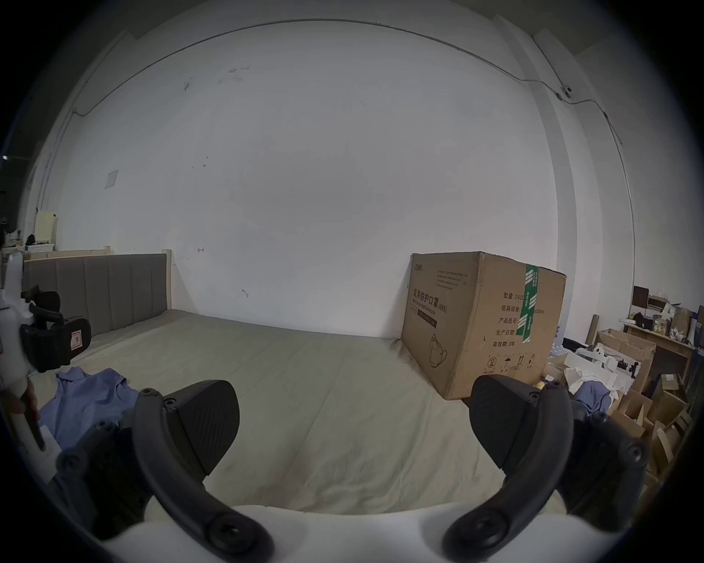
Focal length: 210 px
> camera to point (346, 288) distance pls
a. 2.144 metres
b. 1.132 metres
b
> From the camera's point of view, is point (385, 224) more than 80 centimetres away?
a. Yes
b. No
a
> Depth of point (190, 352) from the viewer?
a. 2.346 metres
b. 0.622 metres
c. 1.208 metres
b
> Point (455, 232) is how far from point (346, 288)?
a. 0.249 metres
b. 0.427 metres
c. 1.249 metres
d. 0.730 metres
d
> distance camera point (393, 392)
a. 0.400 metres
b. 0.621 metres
b
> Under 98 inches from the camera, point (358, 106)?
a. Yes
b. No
a
